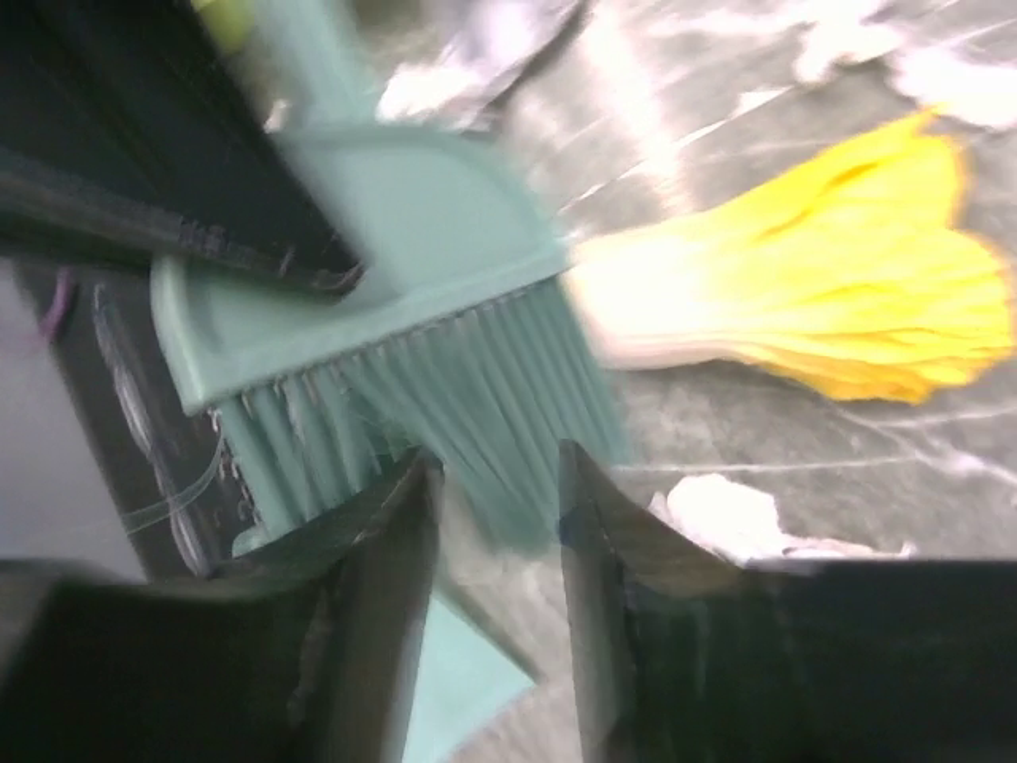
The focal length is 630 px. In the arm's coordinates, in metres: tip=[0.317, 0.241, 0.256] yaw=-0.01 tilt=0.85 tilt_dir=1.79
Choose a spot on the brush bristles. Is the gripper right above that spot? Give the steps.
Brush bristles: pixel (461, 414)
Spot straight below the gripper: (506, 451)
Gap right in the picture ~ -0.009 m
Gap up in the picture ~ 0.010 m
Picture right, in the arm's axes = (cos(yaw), sin(yaw)) = (cos(-0.01), sin(-0.01)) = (1.000, -0.010)
Picture up, in the arm's axes = (-sin(yaw), cos(yaw)) = (0.010, 1.000)
Move = gap right * picture right + gap up * picture up = -0.009 * (1.000, -0.010) + 0.010 * (0.010, 1.000) = (-0.009, 0.010) m
Target = tip + move = (0.317, 0.241) + (-0.009, 0.010) = (0.308, 0.251) m
Length of the move = sqrt((-0.009)**2 + 0.010**2) = 0.013 m
Lined up (within 0.02 m)? 0.013 < 0.02, so yes
